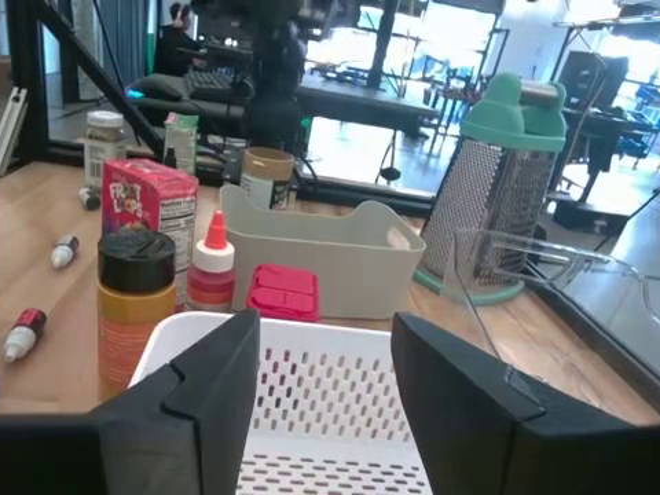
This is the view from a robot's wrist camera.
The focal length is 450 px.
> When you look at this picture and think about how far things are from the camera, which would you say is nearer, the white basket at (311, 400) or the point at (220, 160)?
The white basket at (311, 400)
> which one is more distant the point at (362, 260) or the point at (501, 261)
The point at (501, 261)
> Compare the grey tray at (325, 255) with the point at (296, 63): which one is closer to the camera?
The grey tray at (325, 255)
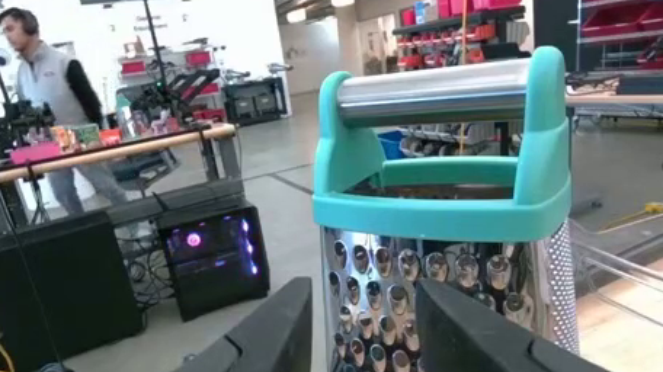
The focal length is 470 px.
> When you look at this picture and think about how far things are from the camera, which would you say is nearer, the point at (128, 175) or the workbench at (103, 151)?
The workbench at (103, 151)
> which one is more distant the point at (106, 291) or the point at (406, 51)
The point at (406, 51)
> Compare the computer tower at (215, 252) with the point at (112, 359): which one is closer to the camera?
The point at (112, 359)
